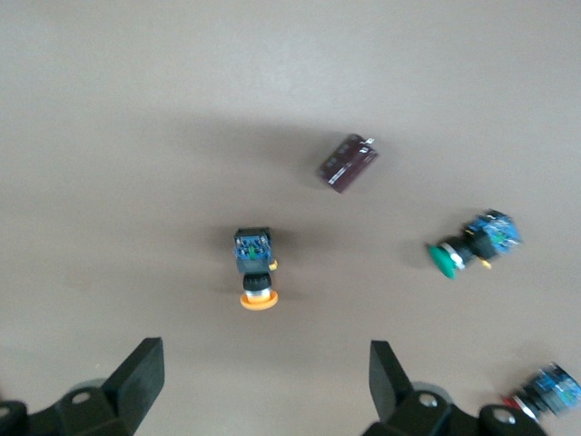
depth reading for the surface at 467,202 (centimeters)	35
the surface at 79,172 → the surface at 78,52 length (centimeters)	11
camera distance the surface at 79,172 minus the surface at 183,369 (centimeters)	-7
